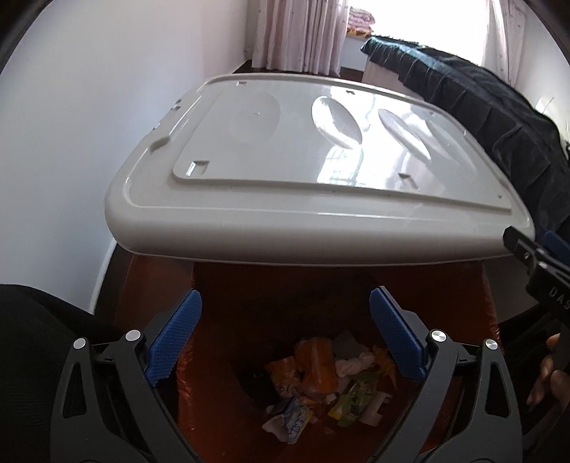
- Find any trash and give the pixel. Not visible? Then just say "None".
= [321, 378]
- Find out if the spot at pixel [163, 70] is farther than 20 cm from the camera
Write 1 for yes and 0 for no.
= 1
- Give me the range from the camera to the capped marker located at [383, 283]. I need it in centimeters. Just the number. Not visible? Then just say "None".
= None
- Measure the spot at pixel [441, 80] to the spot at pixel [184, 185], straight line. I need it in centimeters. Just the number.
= 79.1
